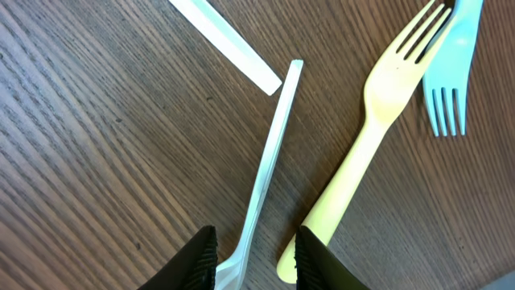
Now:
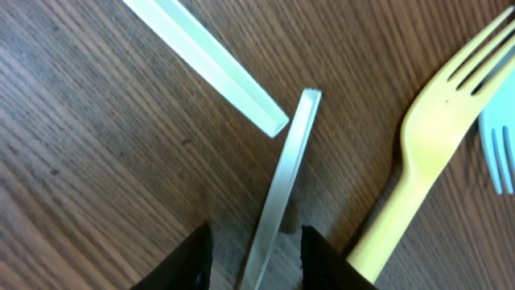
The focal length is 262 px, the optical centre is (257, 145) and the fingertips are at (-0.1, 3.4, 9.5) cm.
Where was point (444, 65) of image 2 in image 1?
[393, 41]
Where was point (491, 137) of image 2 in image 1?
[432, 95]
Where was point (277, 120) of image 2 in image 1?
[273, 82]
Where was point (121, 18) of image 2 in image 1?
[166, 12]
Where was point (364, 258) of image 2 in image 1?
[336, 190]
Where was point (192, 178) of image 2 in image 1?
[213, 125]
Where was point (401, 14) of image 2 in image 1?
[362, 5]
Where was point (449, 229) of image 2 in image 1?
[407, 170]
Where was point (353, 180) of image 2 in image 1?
[331, 128]
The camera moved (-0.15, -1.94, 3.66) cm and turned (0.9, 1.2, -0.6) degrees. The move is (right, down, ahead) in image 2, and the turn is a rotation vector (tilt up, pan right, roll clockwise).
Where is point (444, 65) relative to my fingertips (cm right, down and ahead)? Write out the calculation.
In image 1: (393, 41)
Lens distortion: small
Without the rotation = (393, 41) rotated by (-0.9, -1.2, 0.6) degrees = (386, 48)
Shift in x = 386 − 444 = -58 px
Pixels from centre = 386 − 257 = 129 px
Depth = (focal length × move right − pixels from centre × move ahead) / shift = (262 × (-0.15) − 129 × 3.66) / (-58) = (-39.3 − 472.14) / (-58) = -511.44 / (-58) = 8.8 cm
Right of the camera = (x − centre x) × depth / focal length = (444 − 257) × 8.8 / 262 = 6.3 cm
Down from the camera = (y − centre y) × depth / focal length = (65 − 145) × 8.8 / 262 = -2.7 cm
Offset = (right, down, depth) − fingertips = (6.3, -2.7, 8.8) − (-0.1, 3.4, 9.5) = (6.4, -6.1, -0.7) cm
Between the fingers? no
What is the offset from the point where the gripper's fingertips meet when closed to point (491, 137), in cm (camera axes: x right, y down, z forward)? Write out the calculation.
In image 1: (432, 95)
Lens distortion: small
Without the rotation = (432, 95) rotated by (-0.9, -1.2, 0.6) degrees = (424, 102)
Shift in x = 424 − 491 = -67 px
Pixels from centre = 424 − 257 = 167 px
Depth = (focal length × move right − pixels from centre × move ahead) / shift = (262 × (-0.15) − 167 × 3.66) / (-67) = (-39.3 − 611.22) / (-67) = -650.52 / (-67) = 9.7 cm
Right of the camera = (x − centre x) × depth / focal length = (491 − 257) × 9.7 / 262 = 8.7 cm
Down from the camera = (y − centre y) × depth / focal length = (137 − 145) × 9.7 / 262 = -0.3 cm
Offset = (right, down, depth) − fingertips = (8.7, -0.3, 9.7) − (-0.1, 3.4, 9.5) = (8.8, -3.7, 0.2) cm
Between the fingers? no
